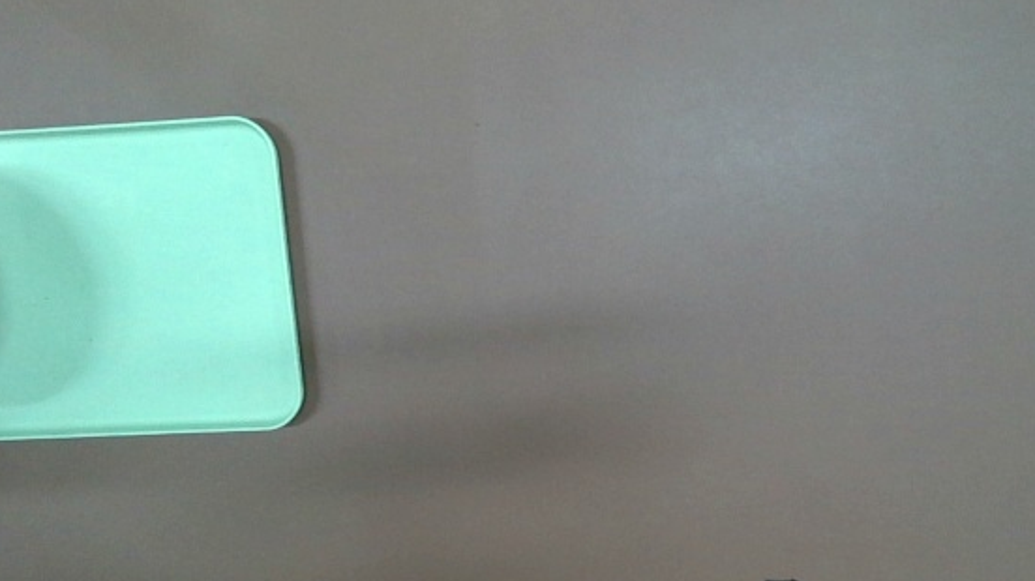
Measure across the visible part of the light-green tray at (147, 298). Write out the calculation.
Real span ≈ 26.8 cm
Opposite edges: (137, 124), (149, 433)
Apparent span = √((149 - 137)² + (433 - 124)²) = 309 px
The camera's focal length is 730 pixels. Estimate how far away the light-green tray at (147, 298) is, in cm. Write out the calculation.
Depth = focal length · real span / apparent span = 730 · 26.8 / 309 = 63.3 cm
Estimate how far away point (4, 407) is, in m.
0.64
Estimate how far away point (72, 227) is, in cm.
61.6
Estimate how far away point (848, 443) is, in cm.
61.2
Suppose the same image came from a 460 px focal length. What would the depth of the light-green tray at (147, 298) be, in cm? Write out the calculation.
Depth = focal length · real span / apparent span = 460 · 26.8 / 309 = 39.9 cm
